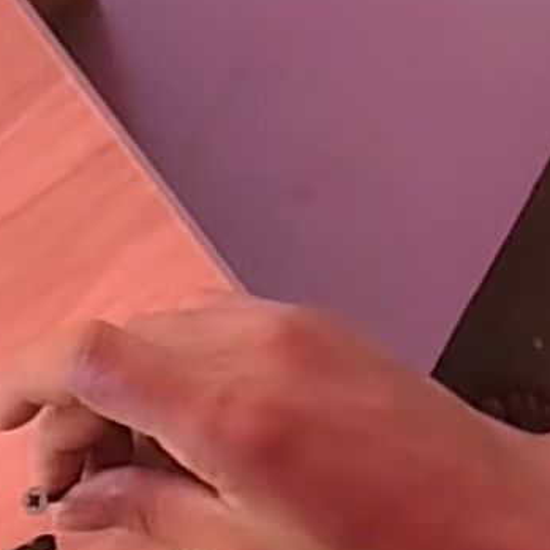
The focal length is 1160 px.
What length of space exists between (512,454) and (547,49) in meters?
0.266

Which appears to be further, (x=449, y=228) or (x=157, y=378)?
(x=449, y=228)

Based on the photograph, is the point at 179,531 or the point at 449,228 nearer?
the point at 179,531

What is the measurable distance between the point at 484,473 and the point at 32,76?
19.2 cm

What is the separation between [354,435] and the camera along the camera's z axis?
301 mm

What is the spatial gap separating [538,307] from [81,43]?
0.859 meters

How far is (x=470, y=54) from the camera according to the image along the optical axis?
21.45 inches

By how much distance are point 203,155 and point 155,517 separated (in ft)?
0.874

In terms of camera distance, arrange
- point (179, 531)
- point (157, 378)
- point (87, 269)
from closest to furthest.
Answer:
point (157, 378) < point (179, 531) < point (87, 269)

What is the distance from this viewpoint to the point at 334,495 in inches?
11.75

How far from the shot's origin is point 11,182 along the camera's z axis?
0.383m

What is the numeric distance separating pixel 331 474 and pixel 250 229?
0.908ft

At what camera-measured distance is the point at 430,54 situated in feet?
1.807

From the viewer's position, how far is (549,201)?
131.6cm

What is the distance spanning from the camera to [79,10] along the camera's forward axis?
0.577m

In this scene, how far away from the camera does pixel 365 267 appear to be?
55.1 centimetres

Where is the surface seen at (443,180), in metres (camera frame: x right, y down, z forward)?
(0.079, -0.044, 0.543)

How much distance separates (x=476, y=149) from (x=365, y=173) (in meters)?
0.054

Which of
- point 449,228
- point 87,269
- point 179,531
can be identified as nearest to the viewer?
point 179,531

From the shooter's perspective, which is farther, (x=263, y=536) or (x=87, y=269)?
(x=87, y=269)

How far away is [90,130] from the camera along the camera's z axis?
37.7cm

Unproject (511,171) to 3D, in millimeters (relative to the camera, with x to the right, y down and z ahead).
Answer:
(110, -48, 534)

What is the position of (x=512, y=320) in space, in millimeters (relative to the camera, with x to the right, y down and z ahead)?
(275, 52, 1328)
